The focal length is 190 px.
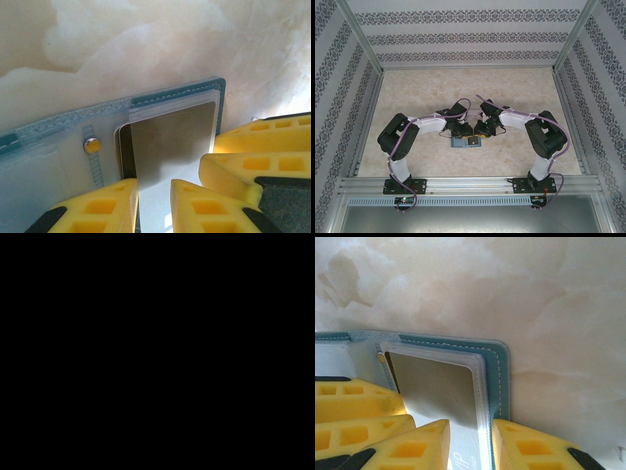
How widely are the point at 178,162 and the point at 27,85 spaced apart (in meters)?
0.083

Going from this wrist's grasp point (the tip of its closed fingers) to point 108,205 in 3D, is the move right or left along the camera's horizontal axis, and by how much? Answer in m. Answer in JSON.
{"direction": "left", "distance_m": 0.017}

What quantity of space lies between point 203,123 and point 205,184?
0.110 ft

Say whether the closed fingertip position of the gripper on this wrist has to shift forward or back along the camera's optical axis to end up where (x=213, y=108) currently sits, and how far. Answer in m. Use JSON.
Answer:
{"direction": "forward", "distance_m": 0.018}

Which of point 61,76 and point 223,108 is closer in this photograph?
point 61,76

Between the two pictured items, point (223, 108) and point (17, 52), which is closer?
point (17, 52)

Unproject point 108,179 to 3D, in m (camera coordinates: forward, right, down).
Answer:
(0.090, -0.021, 0.029)

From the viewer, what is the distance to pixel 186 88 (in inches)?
3.75

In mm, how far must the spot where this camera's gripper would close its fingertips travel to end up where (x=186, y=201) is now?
29

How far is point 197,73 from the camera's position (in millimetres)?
97

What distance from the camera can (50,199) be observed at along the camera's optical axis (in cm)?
7.7

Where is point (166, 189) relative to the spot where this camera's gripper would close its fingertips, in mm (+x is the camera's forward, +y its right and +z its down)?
(21, 8, 8)

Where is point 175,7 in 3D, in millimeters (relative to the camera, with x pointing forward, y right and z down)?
(77, 9, -45)

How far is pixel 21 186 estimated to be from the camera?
7.0cm

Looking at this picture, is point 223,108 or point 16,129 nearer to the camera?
point 16,129

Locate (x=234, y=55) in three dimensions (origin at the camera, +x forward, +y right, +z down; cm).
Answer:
(10.7, 4.6, -3.6)

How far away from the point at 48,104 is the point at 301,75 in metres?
0.193

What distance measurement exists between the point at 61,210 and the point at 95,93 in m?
0.042

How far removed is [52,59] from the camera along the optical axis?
61mm

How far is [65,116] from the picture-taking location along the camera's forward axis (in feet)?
0.229

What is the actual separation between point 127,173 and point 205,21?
8.1 cm

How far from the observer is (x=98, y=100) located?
75 millimetres

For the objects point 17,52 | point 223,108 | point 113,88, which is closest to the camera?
point 17,52

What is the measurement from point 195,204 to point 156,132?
1.47 inches

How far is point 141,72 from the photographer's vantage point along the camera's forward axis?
0.263 ft

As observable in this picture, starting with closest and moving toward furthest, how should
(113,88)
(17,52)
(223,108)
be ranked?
(17,52)
(113,88)
(223,108)

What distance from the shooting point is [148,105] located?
87 mm
